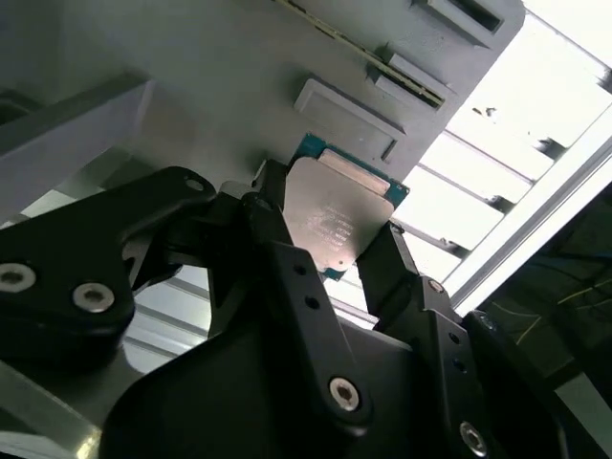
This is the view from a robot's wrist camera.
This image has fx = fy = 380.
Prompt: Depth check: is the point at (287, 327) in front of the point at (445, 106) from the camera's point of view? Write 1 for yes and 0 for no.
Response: 1

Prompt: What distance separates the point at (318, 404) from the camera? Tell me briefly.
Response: Maybe 5.8 cm.

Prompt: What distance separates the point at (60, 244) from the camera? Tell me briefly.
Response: Close to 6.7 cm.

